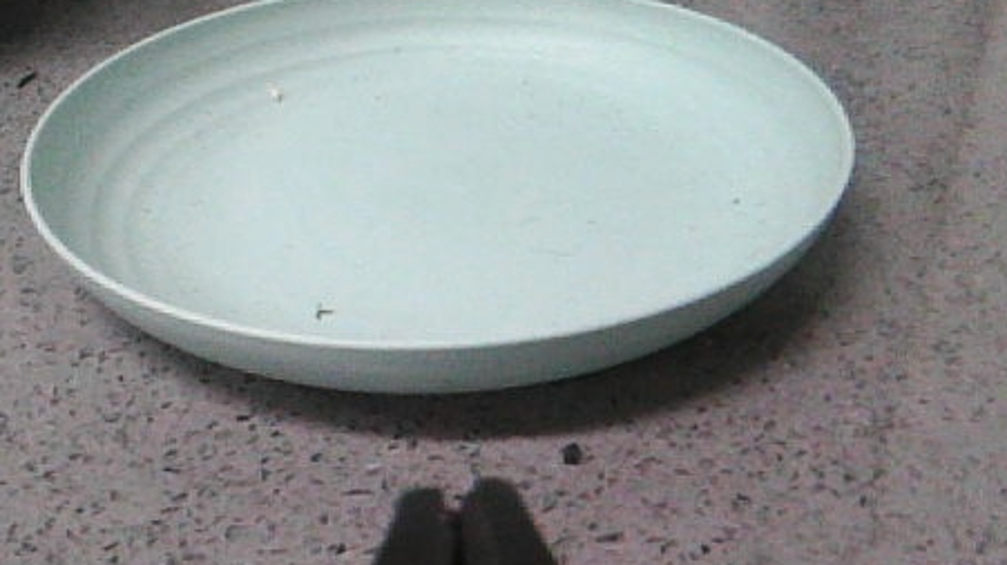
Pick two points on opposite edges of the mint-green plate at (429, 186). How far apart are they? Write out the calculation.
Real size ≈ 18.3 cm
Opposite edges: (23, 186), (842, 186)
Apparent size = 842 − 23 = 819 px
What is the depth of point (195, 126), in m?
0.32
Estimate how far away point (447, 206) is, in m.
0.28
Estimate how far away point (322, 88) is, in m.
0.34
